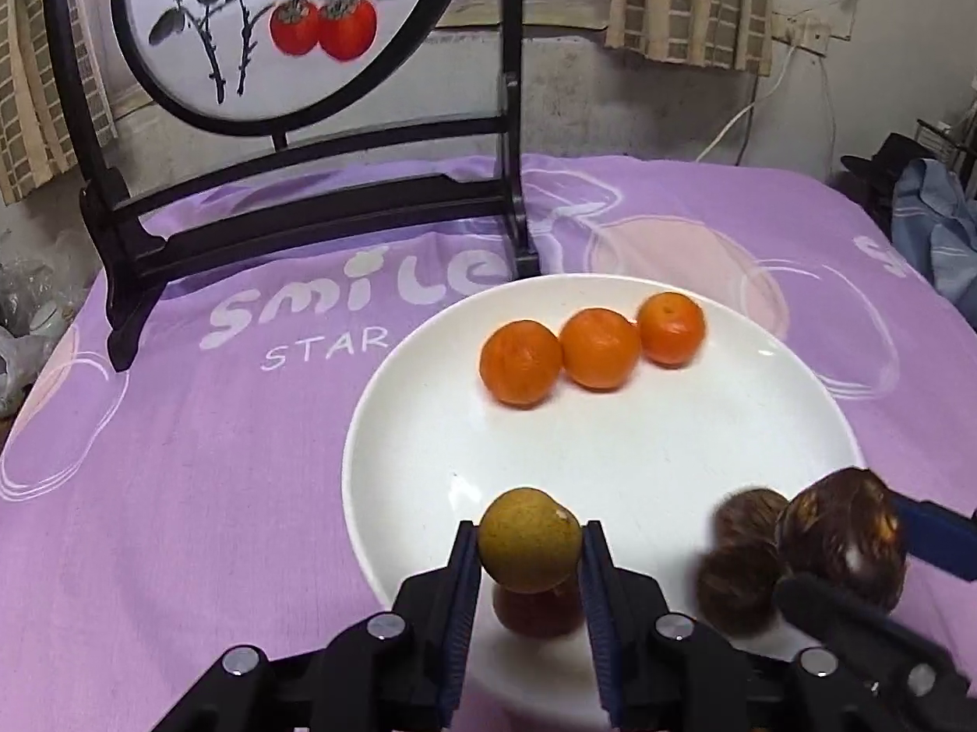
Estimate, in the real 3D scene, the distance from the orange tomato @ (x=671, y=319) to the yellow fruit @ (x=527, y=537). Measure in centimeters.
19.5 cm
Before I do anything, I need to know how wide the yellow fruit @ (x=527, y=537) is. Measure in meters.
0.024 m
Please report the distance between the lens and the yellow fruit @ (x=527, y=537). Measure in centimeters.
10.5 cm
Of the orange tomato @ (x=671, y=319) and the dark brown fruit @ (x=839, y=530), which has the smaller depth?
The dark brown fruit
